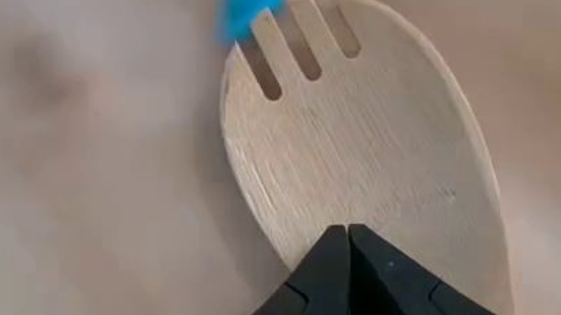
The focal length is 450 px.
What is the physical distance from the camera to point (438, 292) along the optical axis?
0.226ft

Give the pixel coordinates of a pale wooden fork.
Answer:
(362, 138)

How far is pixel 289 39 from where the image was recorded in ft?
0.441

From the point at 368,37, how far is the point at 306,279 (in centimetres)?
8.0

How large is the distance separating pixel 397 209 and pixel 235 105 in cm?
5.4

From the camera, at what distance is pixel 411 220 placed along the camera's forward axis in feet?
0.383

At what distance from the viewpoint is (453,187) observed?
11.6cm

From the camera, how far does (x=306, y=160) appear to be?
0.129 metres

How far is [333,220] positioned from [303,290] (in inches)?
2.15

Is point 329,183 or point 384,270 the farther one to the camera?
point 329,183

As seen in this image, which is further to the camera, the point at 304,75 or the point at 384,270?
the point at 304,75

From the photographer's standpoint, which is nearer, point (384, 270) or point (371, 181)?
point (384, 270)

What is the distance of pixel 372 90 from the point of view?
12.8cm

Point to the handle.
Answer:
[412,242]

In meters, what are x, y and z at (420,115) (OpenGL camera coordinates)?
(0.039, 0.012, -0.123)

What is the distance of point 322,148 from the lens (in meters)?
0.129

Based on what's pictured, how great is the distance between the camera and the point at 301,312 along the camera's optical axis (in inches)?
2.51

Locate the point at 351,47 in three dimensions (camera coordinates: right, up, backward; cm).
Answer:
(2.1, 3.2, -13.2)

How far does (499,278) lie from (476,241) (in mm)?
11
